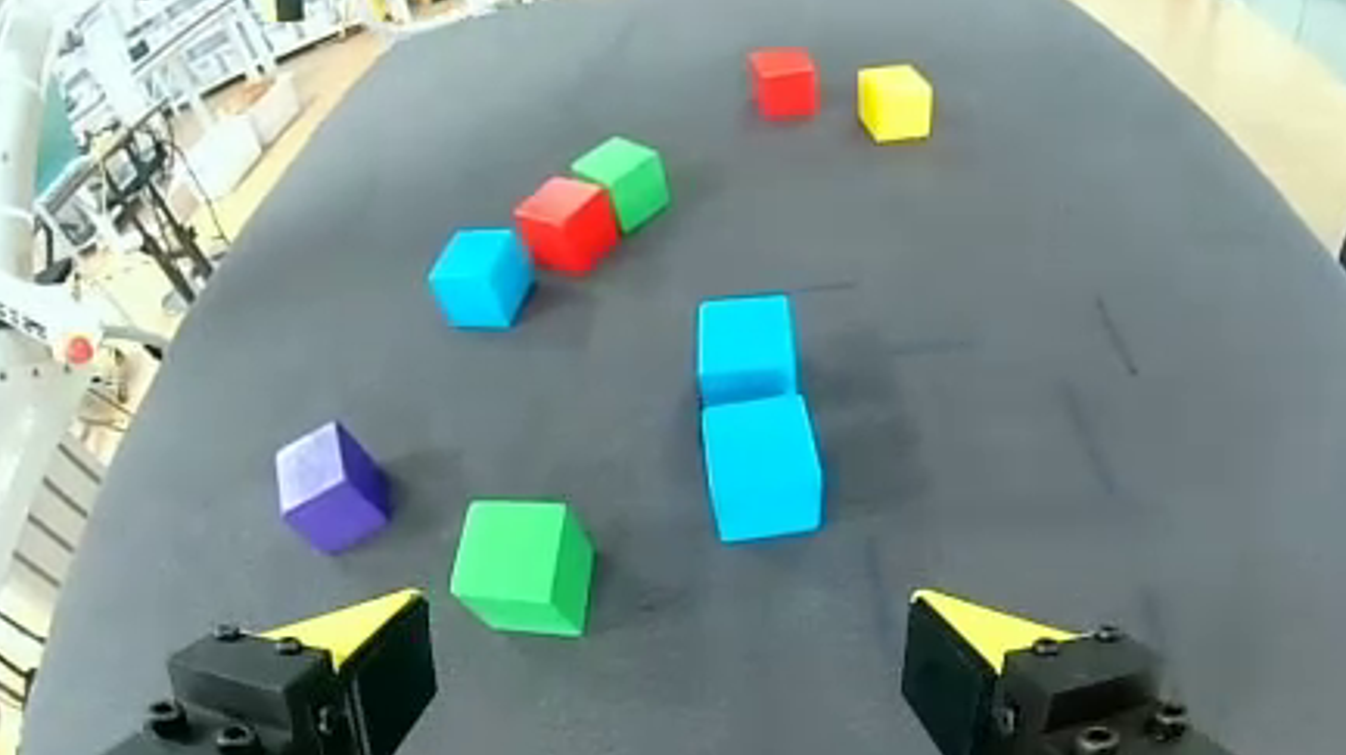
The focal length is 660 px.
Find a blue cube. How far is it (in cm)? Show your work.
Pixel: (766, 470)
Endpoints: (754, 403), (773, 535)
Span in the image = √((773 − 754)² + (535 − 403)²) = 133 px
Real span ≈ 3.8 cm
Depth = focal length × real span / span in the image = 660 × 3.8 / 133 = 18.9 cm
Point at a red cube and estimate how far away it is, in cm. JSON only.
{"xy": [564, 225], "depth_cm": 26.6}
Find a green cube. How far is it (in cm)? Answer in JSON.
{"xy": [620, 163], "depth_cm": 28.9}
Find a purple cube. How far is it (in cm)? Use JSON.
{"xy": [331, 480], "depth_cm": 19.1}
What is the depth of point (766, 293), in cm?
25.9
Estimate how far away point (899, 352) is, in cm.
22.9
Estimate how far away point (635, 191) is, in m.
0.291
